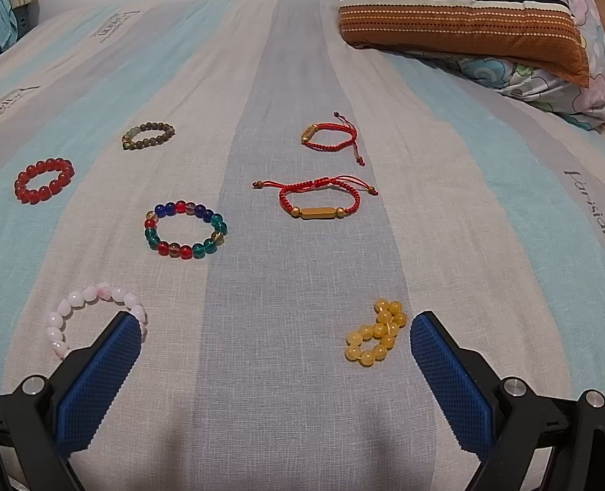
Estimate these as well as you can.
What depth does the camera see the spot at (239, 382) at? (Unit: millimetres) 184 mm.
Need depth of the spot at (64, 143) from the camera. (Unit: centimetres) Depth: 32.4 cm.
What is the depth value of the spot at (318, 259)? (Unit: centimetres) Close to 25.0 cm.
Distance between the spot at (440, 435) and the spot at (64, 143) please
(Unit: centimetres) About 47.9 cm apart.
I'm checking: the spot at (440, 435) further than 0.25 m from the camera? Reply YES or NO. NO.
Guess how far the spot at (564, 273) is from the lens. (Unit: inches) Roughly 10.2 in.
